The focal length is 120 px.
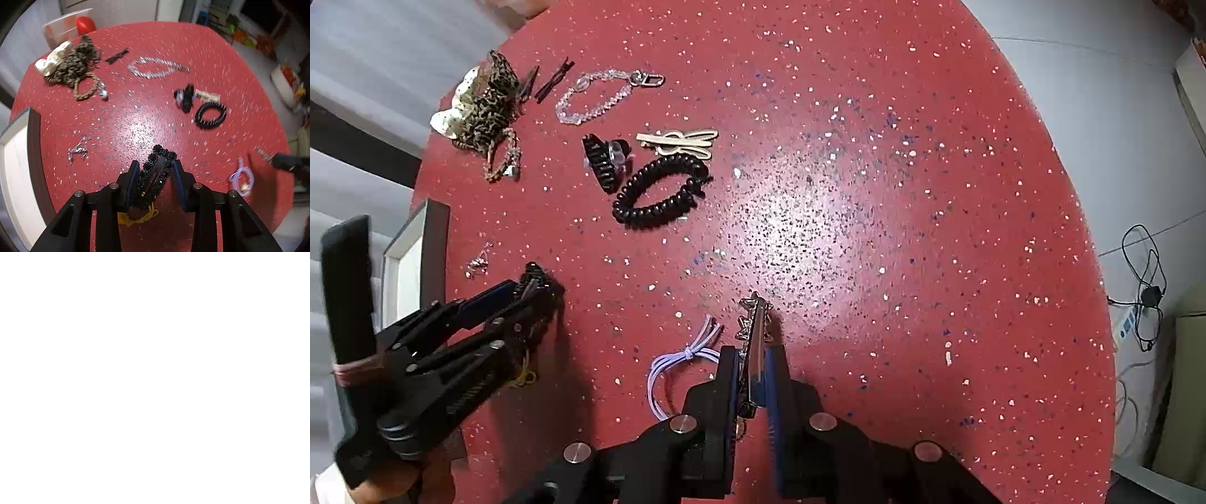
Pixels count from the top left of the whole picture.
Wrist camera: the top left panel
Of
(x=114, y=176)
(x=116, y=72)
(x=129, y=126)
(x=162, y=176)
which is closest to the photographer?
(x=162, y=176)

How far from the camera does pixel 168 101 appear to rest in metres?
0.181

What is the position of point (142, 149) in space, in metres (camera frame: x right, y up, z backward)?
(-0.018, -0.022, -0.155)

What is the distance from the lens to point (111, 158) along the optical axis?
0.147 metres

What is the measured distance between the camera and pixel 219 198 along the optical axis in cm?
6.7

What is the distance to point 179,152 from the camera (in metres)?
0.158

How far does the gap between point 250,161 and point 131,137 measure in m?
0.212

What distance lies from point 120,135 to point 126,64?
5.55 inches

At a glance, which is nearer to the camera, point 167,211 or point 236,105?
point 167,211

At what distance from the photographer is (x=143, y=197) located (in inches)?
4.28

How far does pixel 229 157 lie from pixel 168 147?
0.102 m

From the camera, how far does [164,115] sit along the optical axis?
173 millimetres

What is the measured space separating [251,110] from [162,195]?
0.248m

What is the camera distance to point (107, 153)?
148mm

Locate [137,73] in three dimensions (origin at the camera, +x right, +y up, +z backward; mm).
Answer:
(-33, 105, -194)

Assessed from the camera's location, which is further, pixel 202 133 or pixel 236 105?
pixel 236 105

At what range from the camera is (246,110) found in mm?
198
